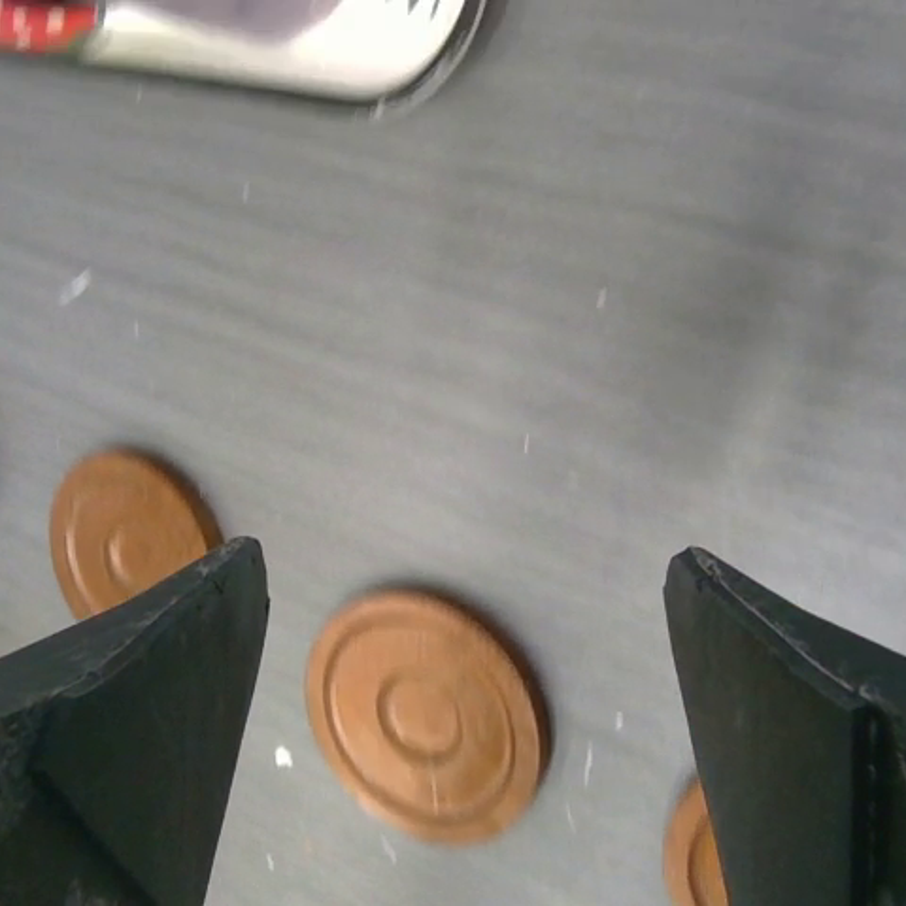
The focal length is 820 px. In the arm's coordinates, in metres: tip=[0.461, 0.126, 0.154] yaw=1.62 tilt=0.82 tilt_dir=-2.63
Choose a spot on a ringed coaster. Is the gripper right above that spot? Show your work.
Ringed coaster: pixel (421, 697)
Spot straight below the gripper: (650, 455)
Error right in the picture: about -0.090 m
Error up in the picture: about -0.106 m
Picture right, in the arm's axes = (cos(yaw), sin(yaw)) = (cos(1.62), sin(1.62)) = (-0.049, 0.999)
Picture up, in the arm's axes = (-sin(yaw), cos(yaw)) = (-0.999, -0.049)
Move = error right * picture right + error up * picture up = -0.090 * (-0.049, 0.999) + (-0.106) * (-0.999, -0.049) = (0.110, -0.085) m
Goal = tip + move = (0.461, 0.126) + (0.110, -0.085) = (0.571, 0.041) m
Length of the move = sqrt(0.110^2 + (-0.085)^2) = 0.139 m
Lined up (within 0.02 m)? 0.139 >= 0.02, so no
